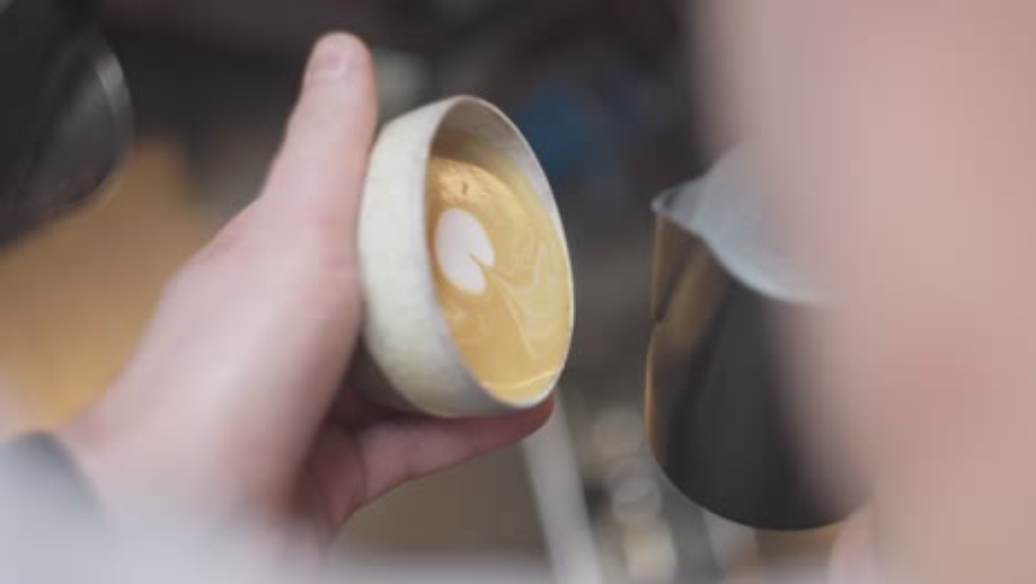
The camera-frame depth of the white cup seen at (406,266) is 50 cm.
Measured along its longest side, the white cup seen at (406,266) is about 9 cm.
